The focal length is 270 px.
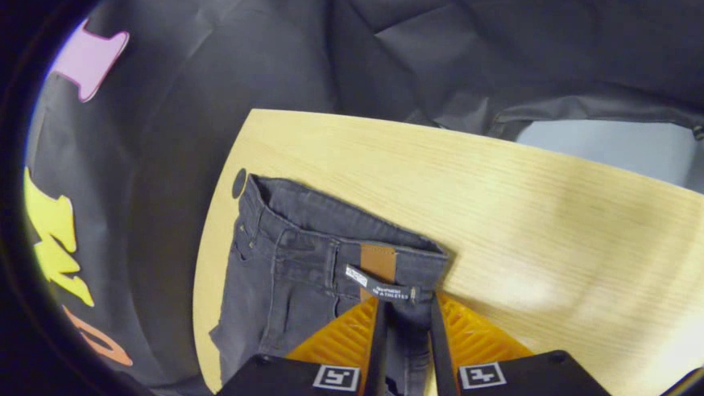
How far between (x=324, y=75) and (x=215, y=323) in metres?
0.674

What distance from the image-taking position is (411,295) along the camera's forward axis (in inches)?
4.81

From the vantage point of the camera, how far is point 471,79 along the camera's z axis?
2.226 ft

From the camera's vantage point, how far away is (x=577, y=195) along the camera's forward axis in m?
0.077

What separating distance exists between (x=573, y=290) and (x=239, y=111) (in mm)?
632

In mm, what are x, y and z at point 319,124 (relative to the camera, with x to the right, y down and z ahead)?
(-34, -81, 244)

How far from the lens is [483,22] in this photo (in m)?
0.445

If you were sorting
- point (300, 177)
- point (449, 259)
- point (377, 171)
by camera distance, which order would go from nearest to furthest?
point (449, 259)
point (377, 171)
point (300, 177)

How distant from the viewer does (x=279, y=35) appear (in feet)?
1.552

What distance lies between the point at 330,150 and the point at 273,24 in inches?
19.57

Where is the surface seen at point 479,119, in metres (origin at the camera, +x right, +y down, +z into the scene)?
(0.463, -0.334, 0.832)

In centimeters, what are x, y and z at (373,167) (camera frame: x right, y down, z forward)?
(1.4, -2.3, 17.1)

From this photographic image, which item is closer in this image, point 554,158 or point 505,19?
point 554,158

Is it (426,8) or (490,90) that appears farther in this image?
(490,90)

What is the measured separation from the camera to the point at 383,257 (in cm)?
14.4

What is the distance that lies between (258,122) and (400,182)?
1.174 ft

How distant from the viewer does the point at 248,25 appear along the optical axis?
423 mm

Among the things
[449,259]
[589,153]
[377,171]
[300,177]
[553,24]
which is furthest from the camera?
[589,153]

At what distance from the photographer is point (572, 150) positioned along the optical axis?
62.2cm

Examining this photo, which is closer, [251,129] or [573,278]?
[573,278]

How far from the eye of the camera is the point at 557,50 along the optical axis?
42.0 centimetres

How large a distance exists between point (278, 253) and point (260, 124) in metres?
0.288

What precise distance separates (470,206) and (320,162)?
142mm
